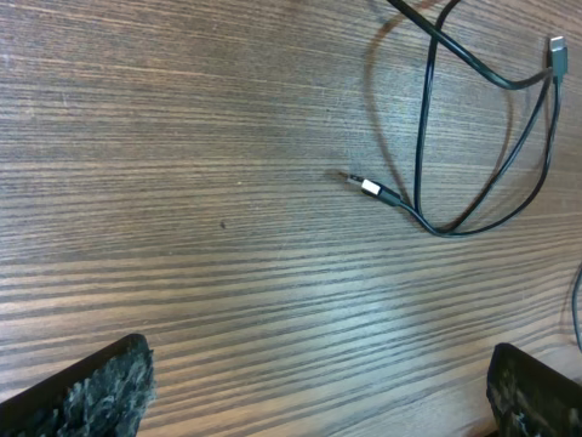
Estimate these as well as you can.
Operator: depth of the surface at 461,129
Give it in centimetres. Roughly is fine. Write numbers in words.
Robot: Twenty-two centimetres.
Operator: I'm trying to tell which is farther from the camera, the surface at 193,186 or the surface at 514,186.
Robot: The surface at 514,186.
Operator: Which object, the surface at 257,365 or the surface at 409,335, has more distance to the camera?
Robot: The surface at 409,335.
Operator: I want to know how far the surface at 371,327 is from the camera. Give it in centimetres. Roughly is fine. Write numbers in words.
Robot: Twenty-five centimetres.
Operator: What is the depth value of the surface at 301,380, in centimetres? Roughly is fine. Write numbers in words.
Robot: Twenty-four centimetres.
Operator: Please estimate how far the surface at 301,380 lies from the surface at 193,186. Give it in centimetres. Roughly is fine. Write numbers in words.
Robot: Fourteen centimetres.
